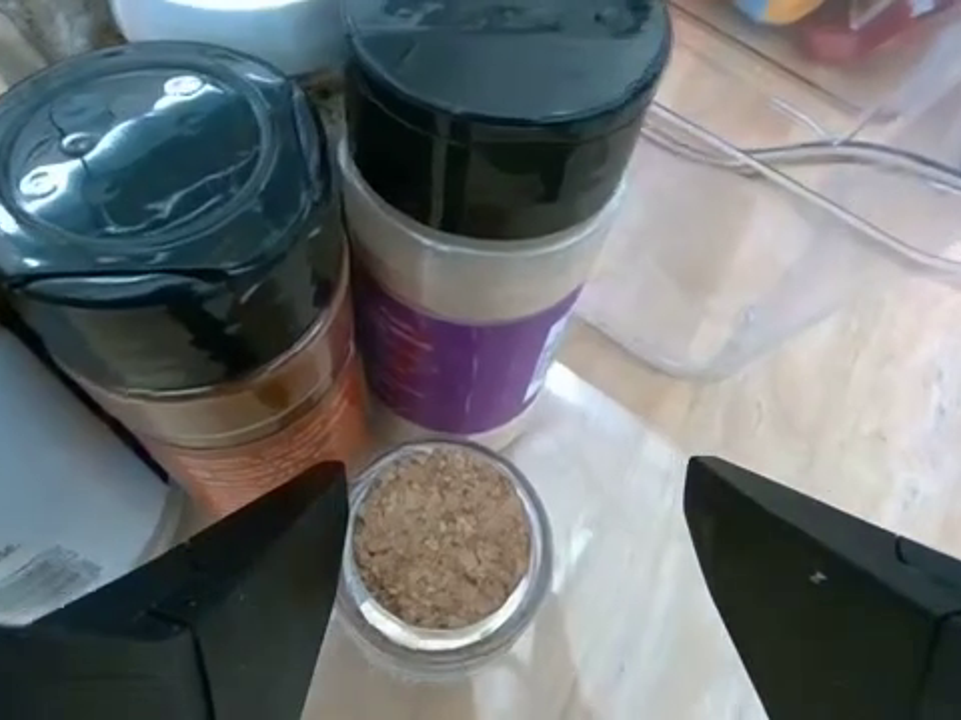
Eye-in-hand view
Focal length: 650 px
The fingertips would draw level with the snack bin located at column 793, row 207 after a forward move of 15.6 cm.
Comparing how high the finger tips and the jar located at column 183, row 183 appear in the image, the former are lower.
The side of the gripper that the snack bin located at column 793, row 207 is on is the right.
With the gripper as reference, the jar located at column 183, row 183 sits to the left.
